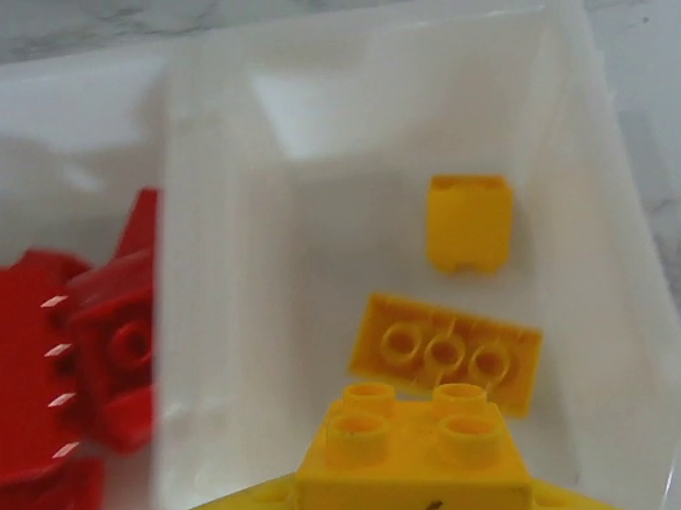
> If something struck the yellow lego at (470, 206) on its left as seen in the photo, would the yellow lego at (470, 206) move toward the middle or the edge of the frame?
the edge
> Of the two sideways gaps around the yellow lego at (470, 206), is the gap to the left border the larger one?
yes
